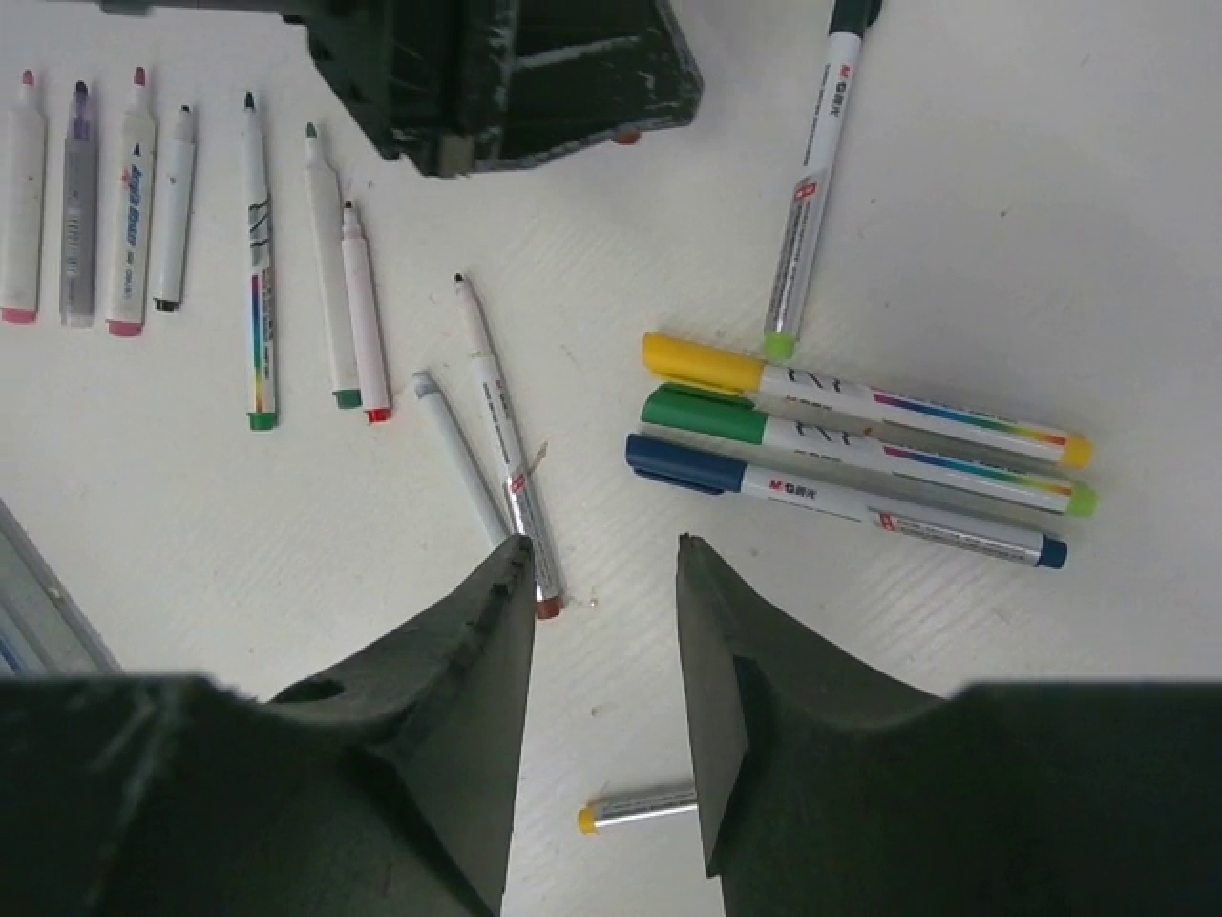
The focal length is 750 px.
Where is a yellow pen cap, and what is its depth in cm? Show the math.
Location: (690, 363)
Opposite edges: (642, 352), (759, 380)
Size in the image = sqrt((759 - 642)^2 + (380 - 352)^2) = 120 px
Physical size ≈ 4.1 cm
Distance from the camera = focal length * physical size / size in the image = 750 * 4.1 / 120 = 25.6 cm
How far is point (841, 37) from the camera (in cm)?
22.6
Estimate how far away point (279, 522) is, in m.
0.32
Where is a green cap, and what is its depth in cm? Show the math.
Location: (676, 405)
Opposite edges: (646, 401), (764, 424)
Size in the image = sqrt((764 - 646)^2 + (424 - 401)^2) = 120 px
Physical size ≈ 4.1 cm
Distance from the camera = focal length * physical size / size in the image = 750 * 4.1 / 120 = 25.6 cm
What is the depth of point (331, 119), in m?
0.29
